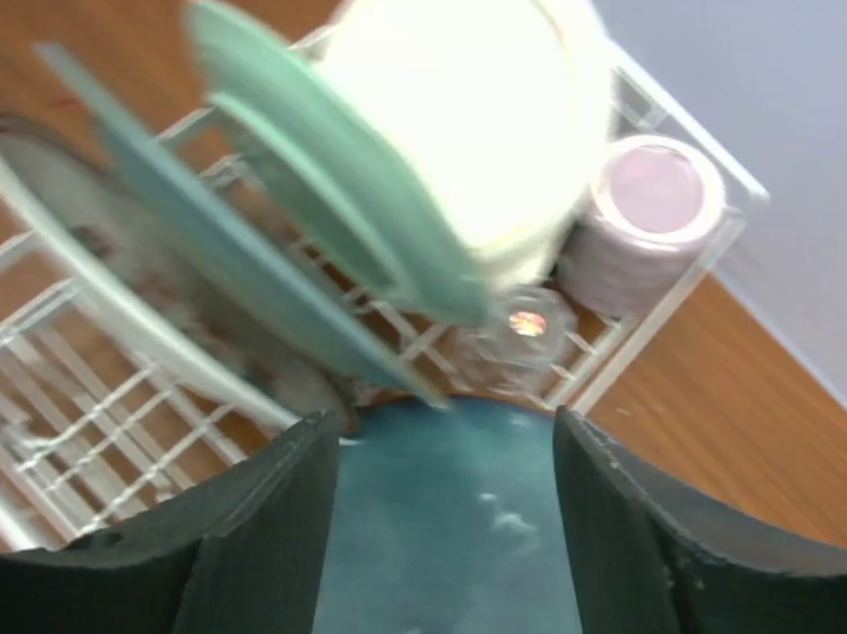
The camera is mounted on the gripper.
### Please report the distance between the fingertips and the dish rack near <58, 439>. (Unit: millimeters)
approximately 332 mm

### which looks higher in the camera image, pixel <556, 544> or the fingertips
the fingertips

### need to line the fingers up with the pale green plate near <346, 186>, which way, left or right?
left

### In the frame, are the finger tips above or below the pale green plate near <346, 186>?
below

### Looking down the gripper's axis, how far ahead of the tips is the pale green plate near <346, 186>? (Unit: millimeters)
approximately 112 mm

